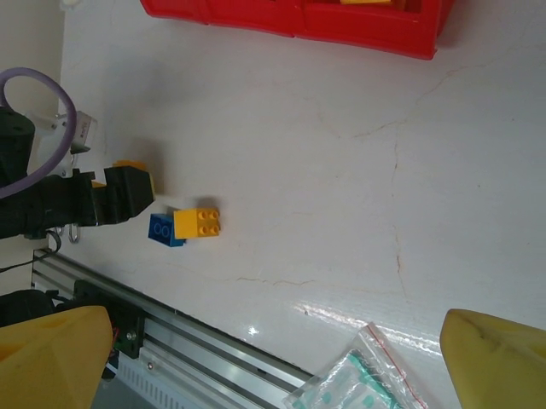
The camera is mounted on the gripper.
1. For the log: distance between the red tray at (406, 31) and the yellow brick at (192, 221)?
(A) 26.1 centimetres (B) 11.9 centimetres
A
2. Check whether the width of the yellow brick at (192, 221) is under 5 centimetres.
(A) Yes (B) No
A
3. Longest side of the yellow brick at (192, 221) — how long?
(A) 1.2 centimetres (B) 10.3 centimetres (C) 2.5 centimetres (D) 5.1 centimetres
D
